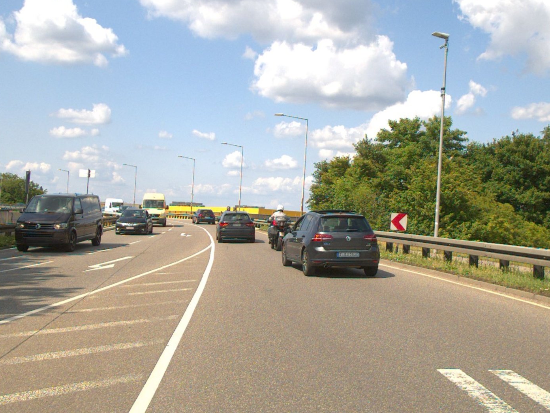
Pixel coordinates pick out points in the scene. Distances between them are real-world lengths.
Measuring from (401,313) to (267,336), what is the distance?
2.68 metres

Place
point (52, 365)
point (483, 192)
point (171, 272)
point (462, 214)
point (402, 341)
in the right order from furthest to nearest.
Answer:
point (483, 192) → point (462, 214) → point (171, 272) → point (402, 341) → point (52, 365)

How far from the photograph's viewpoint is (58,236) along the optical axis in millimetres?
21594

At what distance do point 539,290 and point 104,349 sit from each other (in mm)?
8030

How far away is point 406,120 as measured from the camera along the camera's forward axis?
50413mm

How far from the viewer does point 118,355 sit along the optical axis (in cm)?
661

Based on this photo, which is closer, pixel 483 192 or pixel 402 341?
pixel 402 341

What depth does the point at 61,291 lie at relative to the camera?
11.8 metres

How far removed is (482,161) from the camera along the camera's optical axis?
46975mm

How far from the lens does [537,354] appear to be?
7040mm

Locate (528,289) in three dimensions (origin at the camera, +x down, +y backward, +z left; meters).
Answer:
(1.47, -11.87, -4.69)

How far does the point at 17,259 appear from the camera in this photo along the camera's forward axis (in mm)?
19020

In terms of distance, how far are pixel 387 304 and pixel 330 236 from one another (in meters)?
3.57

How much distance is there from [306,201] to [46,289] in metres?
40.8

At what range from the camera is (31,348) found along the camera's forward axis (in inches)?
273

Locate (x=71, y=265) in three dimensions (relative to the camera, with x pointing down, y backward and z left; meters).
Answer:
(1.51, -17.01, 5.45)

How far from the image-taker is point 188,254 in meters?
21.4

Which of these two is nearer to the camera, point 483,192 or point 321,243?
point 321,243

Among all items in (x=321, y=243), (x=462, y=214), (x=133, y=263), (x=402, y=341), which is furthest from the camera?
(x=462, y=214)

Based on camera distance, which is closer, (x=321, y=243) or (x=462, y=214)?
(x=321, y=243)

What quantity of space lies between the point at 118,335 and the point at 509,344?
4.66 meters

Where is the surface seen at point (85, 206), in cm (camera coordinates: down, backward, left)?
(-1, -2365, 704)

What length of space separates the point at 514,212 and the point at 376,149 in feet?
39.9
